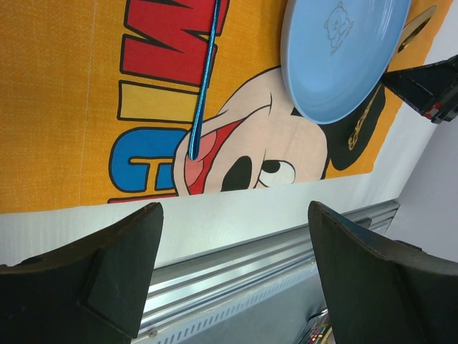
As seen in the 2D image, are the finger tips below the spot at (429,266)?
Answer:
no
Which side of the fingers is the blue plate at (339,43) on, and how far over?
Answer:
11.6 cm to the right
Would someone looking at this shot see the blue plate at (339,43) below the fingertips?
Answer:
no
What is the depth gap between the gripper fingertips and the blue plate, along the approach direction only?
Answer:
22.8 cm
